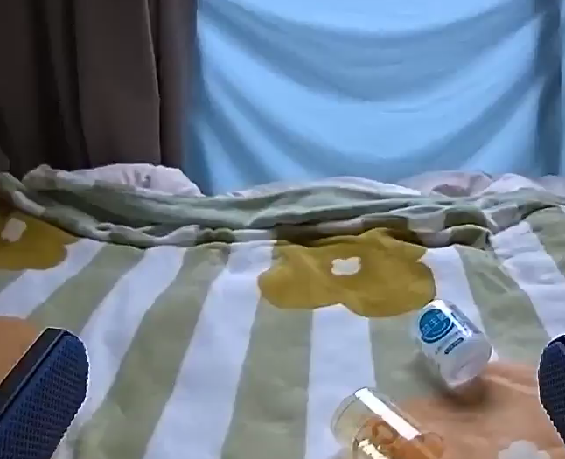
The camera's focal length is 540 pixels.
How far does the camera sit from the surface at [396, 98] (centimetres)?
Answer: It's about 126.3 centimetres away.
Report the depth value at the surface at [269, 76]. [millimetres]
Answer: Somewhere near 1266 millimetres.
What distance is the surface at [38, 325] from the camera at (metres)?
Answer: 0.575 metres or so.
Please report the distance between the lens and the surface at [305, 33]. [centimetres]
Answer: Somewhere near 122.7 centimetres.
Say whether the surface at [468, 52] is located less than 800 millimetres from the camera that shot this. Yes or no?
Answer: No.
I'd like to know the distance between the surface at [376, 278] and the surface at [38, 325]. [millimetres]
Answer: About 438 millimetres apart.
